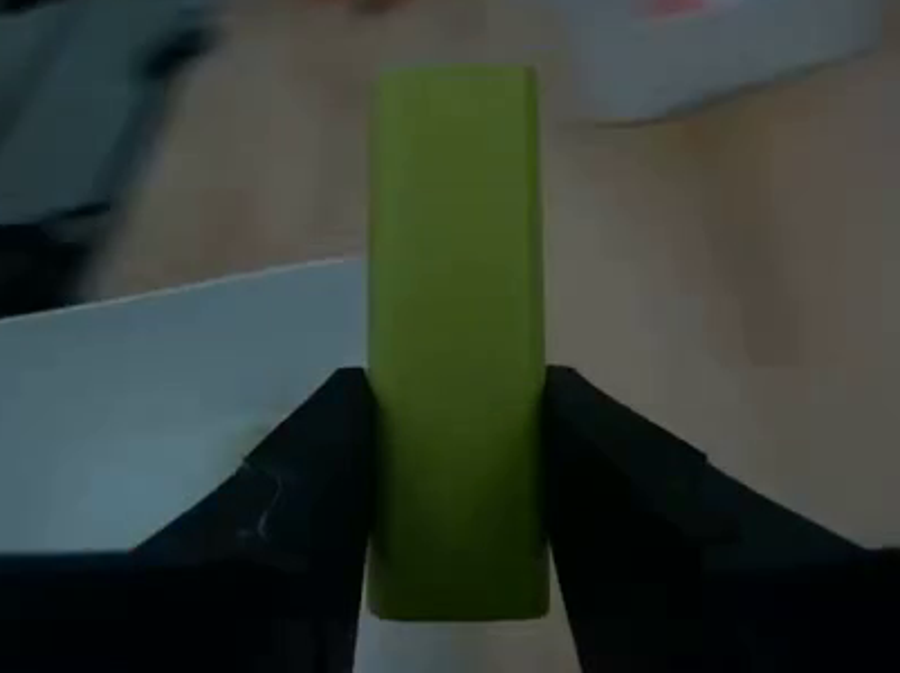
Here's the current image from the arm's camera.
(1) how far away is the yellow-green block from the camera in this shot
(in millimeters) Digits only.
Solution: 97
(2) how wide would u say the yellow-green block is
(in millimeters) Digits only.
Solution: 22
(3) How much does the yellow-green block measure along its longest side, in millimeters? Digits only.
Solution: 73
